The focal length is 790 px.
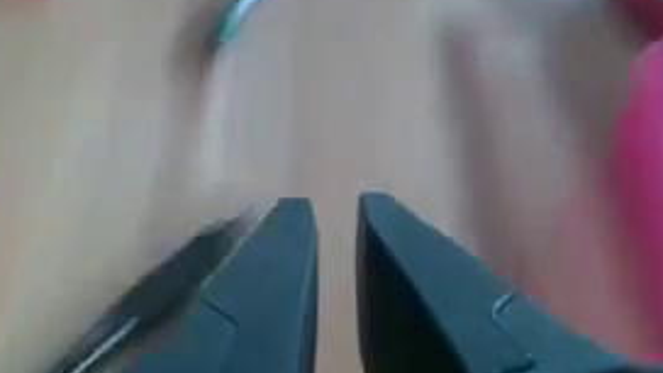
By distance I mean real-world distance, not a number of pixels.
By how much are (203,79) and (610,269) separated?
14.5cm

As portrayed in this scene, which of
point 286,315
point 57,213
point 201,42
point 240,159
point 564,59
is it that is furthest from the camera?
point 564,59

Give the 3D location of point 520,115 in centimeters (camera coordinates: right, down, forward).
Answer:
(6.9, -2.7, 29.9)

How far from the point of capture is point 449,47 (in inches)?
12.59

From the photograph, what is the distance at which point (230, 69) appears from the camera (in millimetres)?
282

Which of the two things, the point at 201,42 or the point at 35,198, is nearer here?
the point at 35,198

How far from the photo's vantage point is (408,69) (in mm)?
305

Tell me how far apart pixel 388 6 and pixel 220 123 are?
0.355ft

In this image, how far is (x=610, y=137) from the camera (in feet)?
0.986

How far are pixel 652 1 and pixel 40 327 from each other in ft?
0.928

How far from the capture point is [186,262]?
219 mm

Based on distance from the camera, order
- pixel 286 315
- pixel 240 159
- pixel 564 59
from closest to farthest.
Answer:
pixel 286 315
pixel 240 159
pixel 564 59

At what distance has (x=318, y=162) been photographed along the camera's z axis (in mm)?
260

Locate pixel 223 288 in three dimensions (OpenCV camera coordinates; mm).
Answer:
(-11, 10, 77)

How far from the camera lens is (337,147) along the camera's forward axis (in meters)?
0.266

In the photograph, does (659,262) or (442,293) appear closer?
(442,293)

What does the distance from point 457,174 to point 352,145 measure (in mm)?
36

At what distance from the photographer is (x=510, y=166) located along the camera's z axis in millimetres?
278

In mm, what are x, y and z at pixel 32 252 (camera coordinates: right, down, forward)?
(-81, 18, 211)

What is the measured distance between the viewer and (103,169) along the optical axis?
23.6 cm

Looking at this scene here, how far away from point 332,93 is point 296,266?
20.6cm

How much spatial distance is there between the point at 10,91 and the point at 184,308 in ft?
0.326
